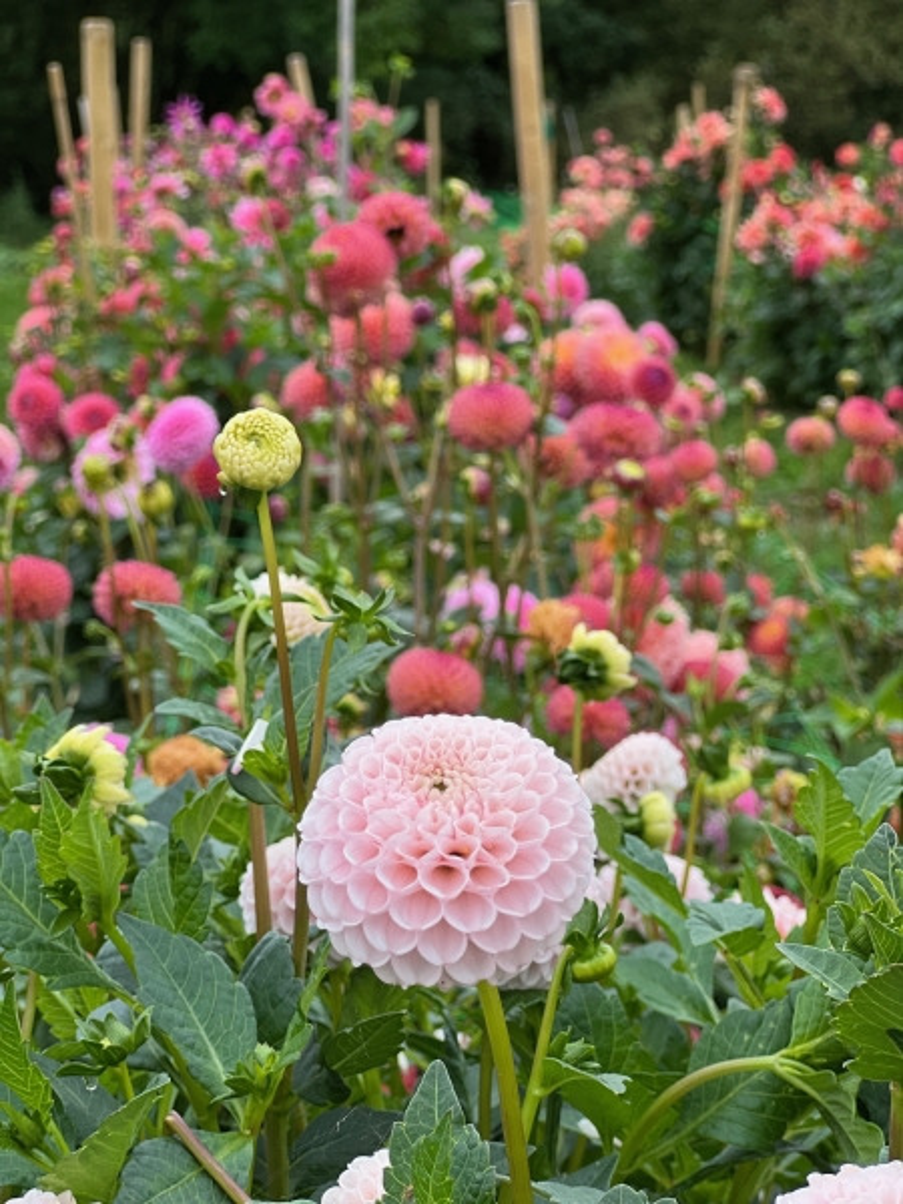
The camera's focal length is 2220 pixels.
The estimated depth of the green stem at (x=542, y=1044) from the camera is 792 millimetres.
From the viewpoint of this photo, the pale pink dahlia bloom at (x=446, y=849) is 763 millimetres away.
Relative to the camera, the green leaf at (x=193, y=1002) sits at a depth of 789 millimetres.
